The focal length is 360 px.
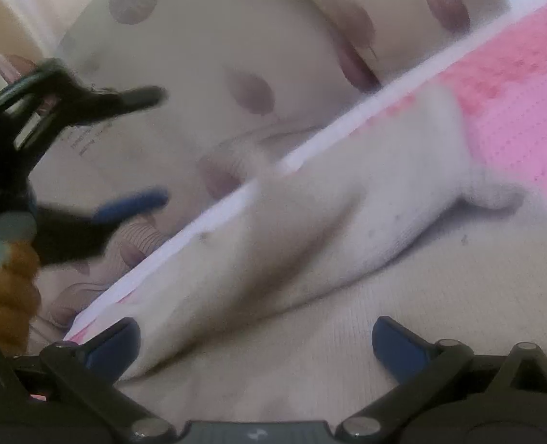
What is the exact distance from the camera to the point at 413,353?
0.097 m

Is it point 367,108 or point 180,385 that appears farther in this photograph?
point 367,108

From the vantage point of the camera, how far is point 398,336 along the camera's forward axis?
108 millimetres

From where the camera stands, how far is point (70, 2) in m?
0.417

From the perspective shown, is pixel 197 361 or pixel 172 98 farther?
pixel 172 98

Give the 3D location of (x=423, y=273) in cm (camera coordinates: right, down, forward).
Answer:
(7.3, 2.4, 16.3)

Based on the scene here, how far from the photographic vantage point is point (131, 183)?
1.871ft

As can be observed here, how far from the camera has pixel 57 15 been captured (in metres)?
0.424

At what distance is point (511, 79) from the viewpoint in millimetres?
248

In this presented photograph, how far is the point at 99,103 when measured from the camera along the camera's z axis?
6.75 inches

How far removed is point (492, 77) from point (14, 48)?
0.634 m

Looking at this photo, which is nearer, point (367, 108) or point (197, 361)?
point (197, 361)

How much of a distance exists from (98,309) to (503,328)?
26.70 inches

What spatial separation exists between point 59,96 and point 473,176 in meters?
0.229

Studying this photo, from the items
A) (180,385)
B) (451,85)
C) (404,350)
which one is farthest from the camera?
(451,85)

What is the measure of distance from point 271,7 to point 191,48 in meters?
0.127

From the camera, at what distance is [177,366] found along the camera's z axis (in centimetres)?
24.8

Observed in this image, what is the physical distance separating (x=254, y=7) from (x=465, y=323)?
455 millimetres

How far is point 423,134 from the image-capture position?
0.238m

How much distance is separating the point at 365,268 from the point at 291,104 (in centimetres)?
35.7

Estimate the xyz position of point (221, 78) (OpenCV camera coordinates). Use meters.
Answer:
(-0.072, -0.205, 0.482)

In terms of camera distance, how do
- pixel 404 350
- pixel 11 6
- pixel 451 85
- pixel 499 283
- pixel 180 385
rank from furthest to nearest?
pixel 11 6 → pixel 451 85 → pixel 180 385 → pixel 499 283 → pixel 404 350

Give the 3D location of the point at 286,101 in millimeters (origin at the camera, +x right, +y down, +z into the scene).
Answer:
(19, -171, 492)
